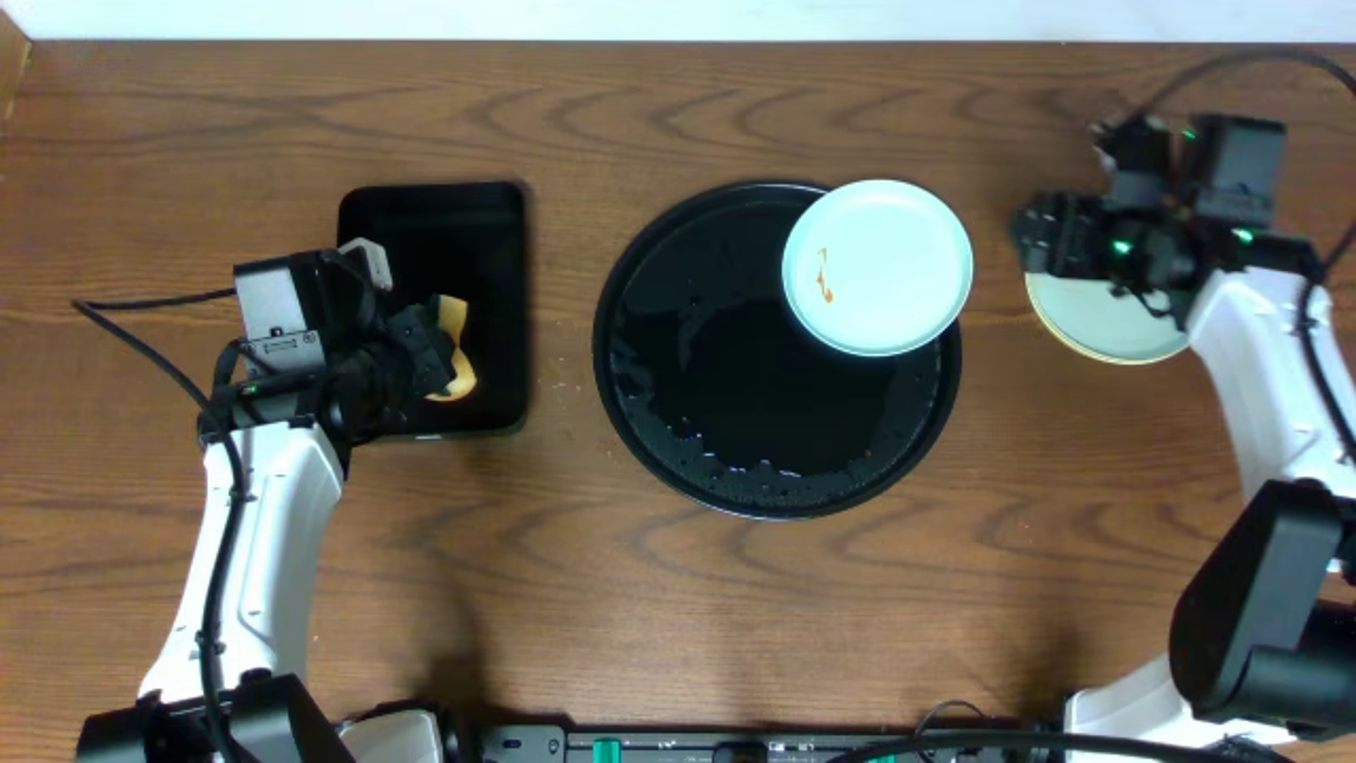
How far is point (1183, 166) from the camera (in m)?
0.669
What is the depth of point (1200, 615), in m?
0.491
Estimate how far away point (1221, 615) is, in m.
0.469
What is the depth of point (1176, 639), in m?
0.512
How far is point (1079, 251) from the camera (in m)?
0.756
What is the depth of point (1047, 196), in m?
0.761
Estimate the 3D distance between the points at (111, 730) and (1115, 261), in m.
0.696
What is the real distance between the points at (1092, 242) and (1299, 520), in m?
0.365
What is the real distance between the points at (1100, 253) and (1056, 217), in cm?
4.6
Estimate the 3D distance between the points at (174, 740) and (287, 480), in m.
0.140
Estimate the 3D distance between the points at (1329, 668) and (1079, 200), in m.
0.399
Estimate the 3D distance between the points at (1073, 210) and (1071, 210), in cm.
0.2
